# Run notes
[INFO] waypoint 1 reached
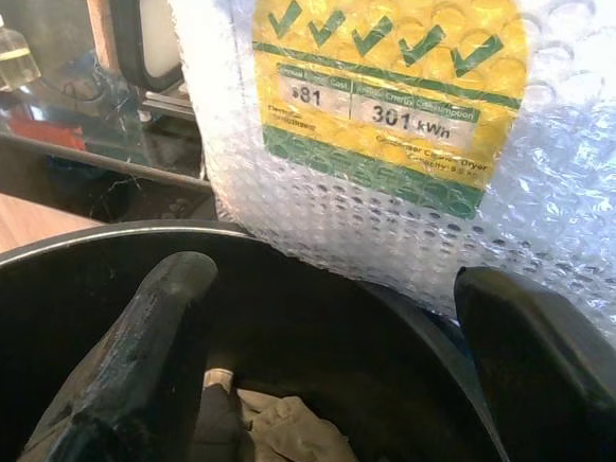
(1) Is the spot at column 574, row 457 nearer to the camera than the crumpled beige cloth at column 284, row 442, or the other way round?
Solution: the spot at column 574, row 457
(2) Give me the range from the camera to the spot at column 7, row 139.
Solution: 0.411 m
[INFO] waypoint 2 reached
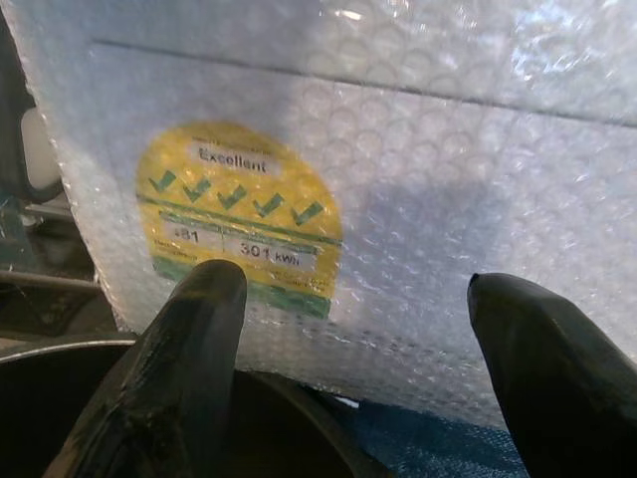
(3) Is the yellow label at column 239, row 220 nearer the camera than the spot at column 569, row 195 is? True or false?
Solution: false
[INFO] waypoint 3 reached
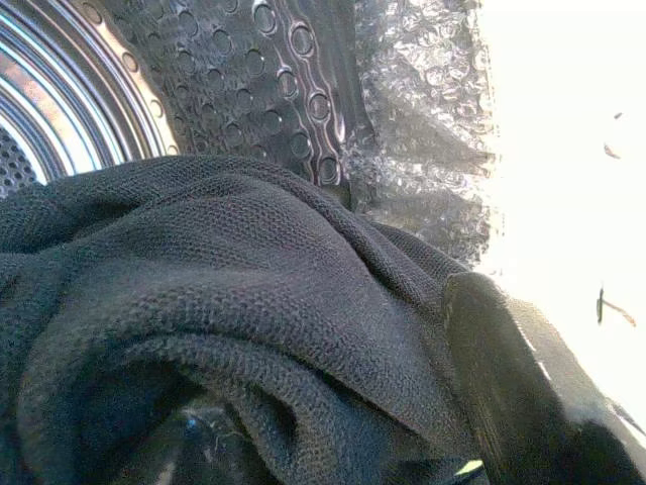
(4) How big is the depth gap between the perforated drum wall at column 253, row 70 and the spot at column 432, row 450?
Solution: 0.228 m
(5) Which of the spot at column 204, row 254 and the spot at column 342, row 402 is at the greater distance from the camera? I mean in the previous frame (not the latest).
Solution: the spot at column 342, row 402
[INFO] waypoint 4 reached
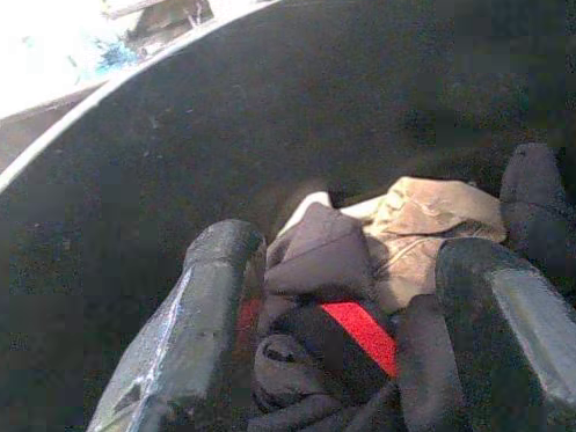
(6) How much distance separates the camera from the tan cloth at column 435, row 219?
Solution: 0.255 m
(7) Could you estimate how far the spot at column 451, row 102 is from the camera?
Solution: 0.231 m
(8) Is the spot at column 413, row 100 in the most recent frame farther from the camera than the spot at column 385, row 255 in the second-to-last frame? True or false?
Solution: true
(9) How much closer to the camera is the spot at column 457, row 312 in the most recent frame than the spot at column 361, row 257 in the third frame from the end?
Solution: 0.071 m
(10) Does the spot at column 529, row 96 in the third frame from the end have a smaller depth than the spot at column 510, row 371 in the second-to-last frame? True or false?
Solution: false
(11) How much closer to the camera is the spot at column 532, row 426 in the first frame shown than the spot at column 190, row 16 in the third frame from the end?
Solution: 0.047 m
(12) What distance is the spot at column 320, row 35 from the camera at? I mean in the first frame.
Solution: 0.131 m
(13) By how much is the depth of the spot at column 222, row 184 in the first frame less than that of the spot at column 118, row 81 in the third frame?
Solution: 0.257 m
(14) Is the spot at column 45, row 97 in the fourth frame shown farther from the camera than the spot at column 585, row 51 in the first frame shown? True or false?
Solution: true
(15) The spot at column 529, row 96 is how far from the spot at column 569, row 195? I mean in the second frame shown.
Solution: 0.039 m
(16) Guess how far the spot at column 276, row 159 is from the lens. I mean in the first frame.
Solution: 0.182 m
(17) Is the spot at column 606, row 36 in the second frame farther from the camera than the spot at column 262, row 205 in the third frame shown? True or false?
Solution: true
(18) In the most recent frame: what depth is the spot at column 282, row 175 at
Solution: 0.292 m
